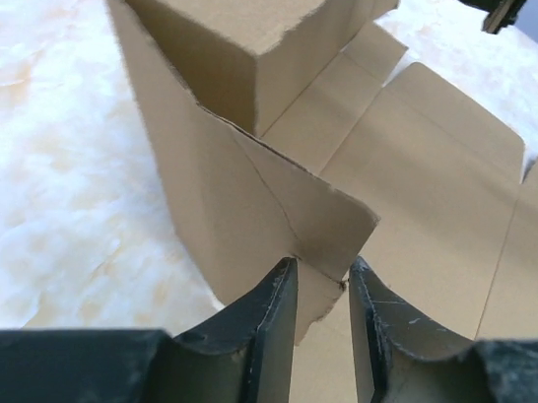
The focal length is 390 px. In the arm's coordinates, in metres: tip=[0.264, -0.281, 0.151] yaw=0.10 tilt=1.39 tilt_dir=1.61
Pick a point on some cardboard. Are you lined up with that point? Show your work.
Cardboard: at (247, 42)
Spot straight below the gripper: (321, 266)
Offset right in the picture ~ -0.040 m
Offset up in the picture ~ 0.048 m
Picture right, in the arm's axes = (cos(yaw), sin(yaw)) = (cos(0.10), sin(0.10)) = (0.995, 0.100)
Picture up, in the arm's axes = (-sin(yaw), cos(yaw)) = (-0.100, 0.995)
Move = offset right * picture right + offset up * picture up = -0.040 * (0.995, 0.100) + 0.048 * (-0.100, 0.995) = (-0.045, 0.044) m
Goal = tip + move = (0.264, -0.281) + (-0.045, 0.044) = (0.219, -0.237) m
Distance to move = sqrt((-0.045)**2 + 0.044**2) = 0.063 m
Lined up (within 0.02 m)? 0.063 >= 0.02, so no
